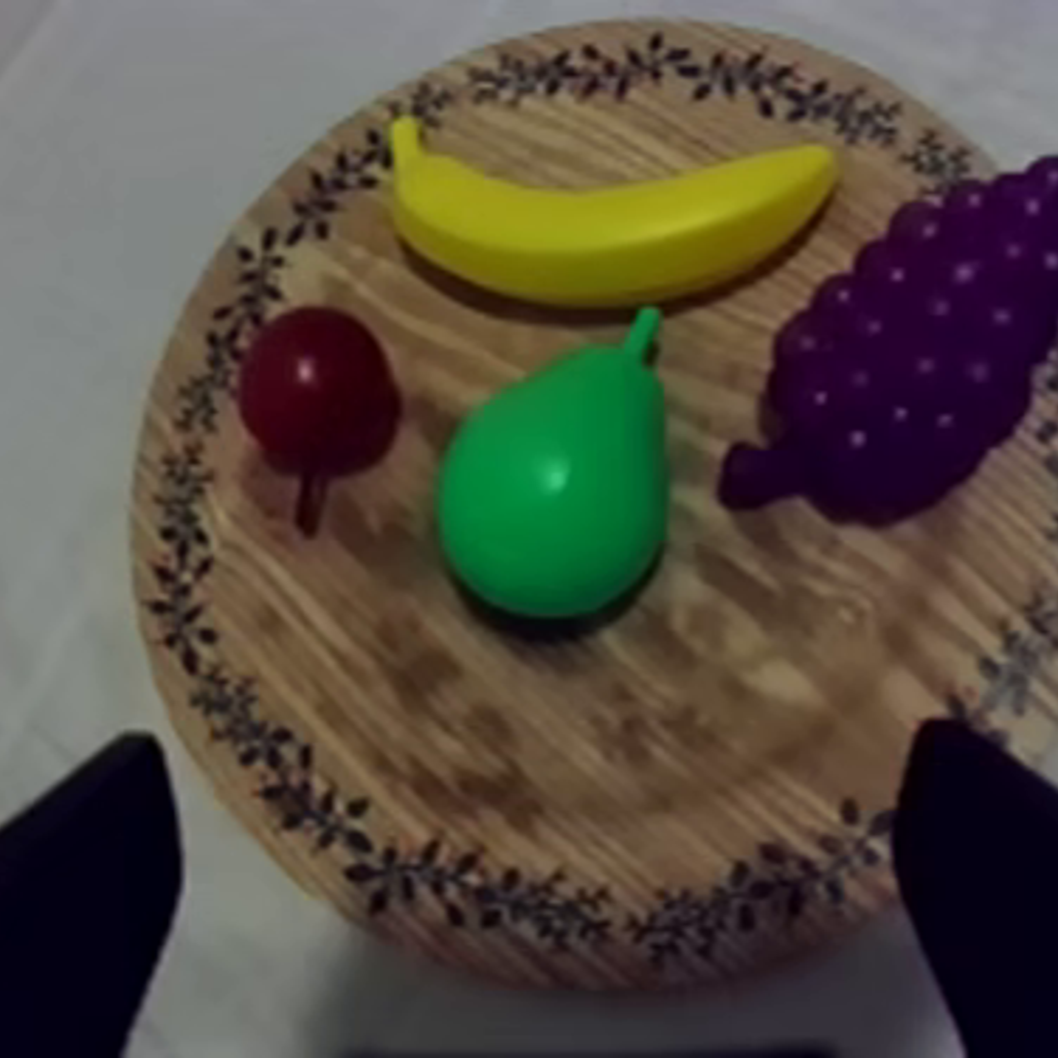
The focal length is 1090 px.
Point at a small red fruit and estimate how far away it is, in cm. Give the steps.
Pixel: (322, 389)
Opposite edges: (275, 317), (357, 471)
Span in the image = sqrt((357 - 275)^2 + (471 - 317)^2) = 174 px
Actual span ≈ 5.7 cm
Distance from the camera = focal length * actual span / span in the image = 1090 * 5.7 / 174 = 35.7 cm
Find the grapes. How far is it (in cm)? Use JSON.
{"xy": [921, 339], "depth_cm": 27.8}
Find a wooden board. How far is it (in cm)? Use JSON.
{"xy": [707, 735], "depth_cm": 31.8}
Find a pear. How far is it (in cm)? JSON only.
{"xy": [558, 493], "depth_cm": 28.6}
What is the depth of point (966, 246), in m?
0.278
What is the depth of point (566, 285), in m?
0.340
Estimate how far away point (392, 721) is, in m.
0.339
